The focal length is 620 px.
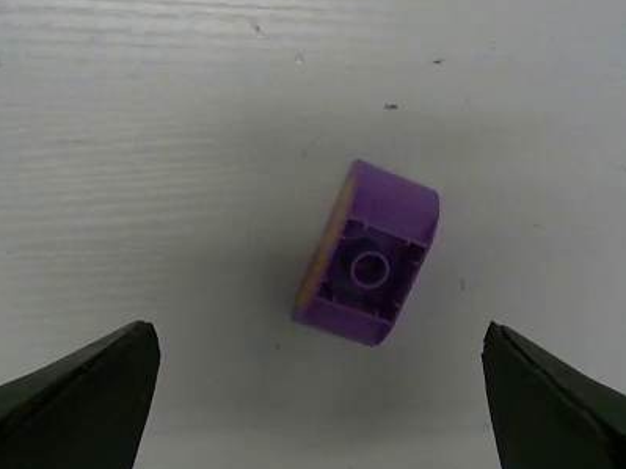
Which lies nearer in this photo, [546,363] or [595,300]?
[546,363]

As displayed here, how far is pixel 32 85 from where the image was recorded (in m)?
0.20

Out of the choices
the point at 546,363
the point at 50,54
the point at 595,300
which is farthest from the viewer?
the point at 595,300

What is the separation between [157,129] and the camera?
0.21 meters

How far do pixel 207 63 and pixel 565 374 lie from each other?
149 mm

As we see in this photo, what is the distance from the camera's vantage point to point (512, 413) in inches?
4.90

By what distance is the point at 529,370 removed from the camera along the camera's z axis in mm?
113

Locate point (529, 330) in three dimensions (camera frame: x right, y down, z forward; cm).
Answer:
(8.8, 3.9, 24.3)

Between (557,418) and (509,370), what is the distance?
1.15 inches

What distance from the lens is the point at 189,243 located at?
220 mm

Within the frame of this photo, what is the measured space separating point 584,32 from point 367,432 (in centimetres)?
17.2

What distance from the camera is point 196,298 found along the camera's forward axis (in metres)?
0.23

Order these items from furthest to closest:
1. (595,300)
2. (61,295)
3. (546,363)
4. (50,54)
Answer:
1. (595,300)
2. (61,295)
3. (50,54)
4. (546,363)

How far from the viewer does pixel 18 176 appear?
0.684ft

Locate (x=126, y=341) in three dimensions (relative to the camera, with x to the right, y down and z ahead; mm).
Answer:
(-40, 23, 132)

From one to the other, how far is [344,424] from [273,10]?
0.518ft

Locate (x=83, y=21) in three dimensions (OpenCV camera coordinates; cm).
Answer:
(-7.1, -6.6, 19.8)

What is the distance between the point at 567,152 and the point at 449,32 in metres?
0.06

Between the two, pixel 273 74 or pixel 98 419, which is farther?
pixel 273 74

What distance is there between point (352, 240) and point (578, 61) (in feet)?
0.34

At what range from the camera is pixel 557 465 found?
0.10 metres

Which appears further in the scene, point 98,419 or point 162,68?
point 162,68

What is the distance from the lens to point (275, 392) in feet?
0.79
